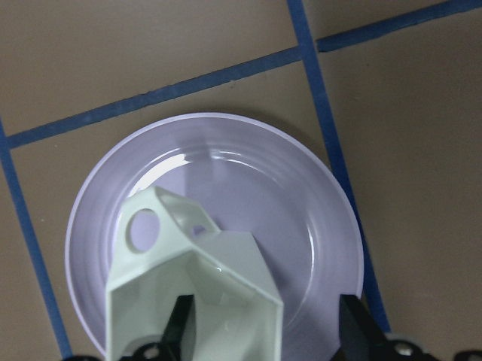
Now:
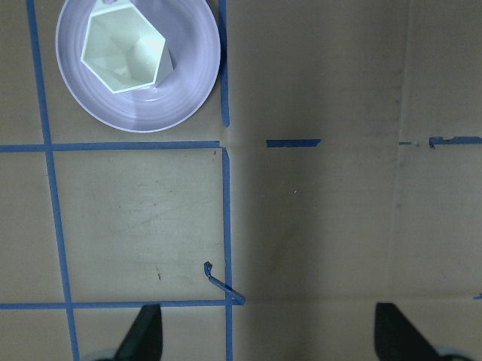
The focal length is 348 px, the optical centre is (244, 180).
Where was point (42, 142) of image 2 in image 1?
out of view
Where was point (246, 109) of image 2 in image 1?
[420, 309]
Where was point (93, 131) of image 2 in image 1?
out of view
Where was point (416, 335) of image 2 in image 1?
on the gripper
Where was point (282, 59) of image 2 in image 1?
[470, 206]
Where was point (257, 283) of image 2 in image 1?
out of view
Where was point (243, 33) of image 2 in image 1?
[383, 179]
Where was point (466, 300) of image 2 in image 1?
out of view
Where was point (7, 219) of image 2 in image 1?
out of view
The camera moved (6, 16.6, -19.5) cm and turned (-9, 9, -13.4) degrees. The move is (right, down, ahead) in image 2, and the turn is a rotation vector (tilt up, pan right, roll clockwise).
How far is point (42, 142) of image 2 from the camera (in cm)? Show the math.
Match in image 1: out of view, so can't triangulate
Estimated depth ≈ 47.1 cm
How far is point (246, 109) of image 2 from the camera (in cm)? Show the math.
Match in image 1: (420, 309)
Lens distortion: small
Without the rotation = (420, 309) rotated by (9, -9, 13.4) degrees = (325, 272)
Shift in y = 272 − 109 = 163 px
Pixels from centre = 272 − 180 = 92 px
Depth = (focal length × move down − pixels from centre × move ahead) / shift = (348 × 16.6 − 92 × (-19.5)) / 163 = (5776.8 − (-1794)) / 163 = 7570.8 / 163 = 46.4 cm
